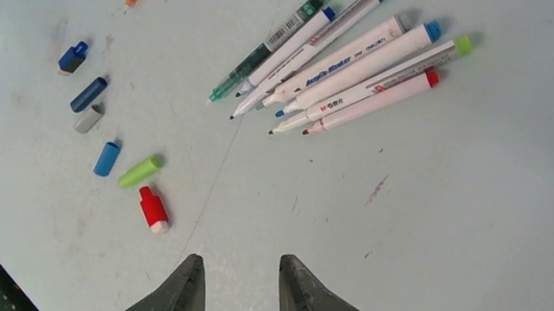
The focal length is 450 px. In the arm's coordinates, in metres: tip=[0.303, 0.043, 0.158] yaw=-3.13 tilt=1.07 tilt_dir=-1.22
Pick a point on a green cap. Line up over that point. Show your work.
Green cap: pixel (464, 45)
Where the gripper would land: (372, 257)
Gap right in the image ≈ 0.060 m
Gap up in the image ≈ 0.116 m
Image right, in the arm's axes = (cos(yaw), sin(yaw)) = (cos(-3.13), sin(-3.13)) = (-1.000, -0.012)
Image up, in the arm's axes = (-sin(yaw), cos(yaw)) = (0.012, -1.000)
Move = gap right × image right + gap up × image up = 0.060 × (-1.000, -0.012) + 0.116 × (0.012, -1.000) = (-0.059, -0.117) m
New position = tip + move = (0.303, 0.043) + (-0.059, -0.117) = (0.244, -0.074) m
Distance to move = √((-0.059)² + (-0.117)²) = 0.131 m
Lined up already (within 0.02 m)? 0.131 ≥ 0.02, so no
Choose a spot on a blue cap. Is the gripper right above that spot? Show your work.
Blue cap: pixel (111, 147)
Where the gripper would land: (372, 257)
Gap right in the image ≈ -0.220 m
Gap up in the image ≈ 0.097 m
Image right, in the arm's axes = (cos(yaw), sin(yaw)) = (cos(-3.13), sin(-3.13)) = (-1.000, -0.012)
Image up, in the arm's axes = (-sin(yaw), cos(yaw)) = (0.012, -1.000)
Move = gap right × image right + gap up × image up = -0.220 × (-1.000, -0.012) + 0.097 × (0.012, -1.000) = (0.221, -0.094) m
New position = tip + move = (0.303, 0.043) + (0.221, -0.094) = (0.524, -0.051) m
Distance to move = √(0.221² + (-0.094)²) = 0.240 m
Lined up (within 0.02 m)? 0.240 ≥ 0.02, so no
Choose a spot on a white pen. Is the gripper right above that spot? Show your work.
White pen: pixel (418, 85)
Where the gripper would land: (372, 257)
Gap right in the image ≈ 0.034 m
Gap up in the image ≈ 0.099 m
Image right, in the arm's axes = (cos(yaw), sin(yaw)) = (cos(-3.13), sin(-3.13)) = (-1.000, -0.012)
Image up, in the arm's axes = (-sin(yaw), cos(yaw)) = (0.012, -1.000)
Move = gap right × image right + gap up × image up = 0.034 × (-1.000, -0.012) + 0.099 × (0.012, -1.000) = (-0.033, -0.099) m
New position = tip + move = (0.303, 0.043) + (-0.033, -0.099) = (0.270, -0.056) m
Distance to move = √((-0.033)² + (-0.099)²) = 0.104 m
Lined up (within 0.02 m)? 0.104 ≥ 0.02, so no
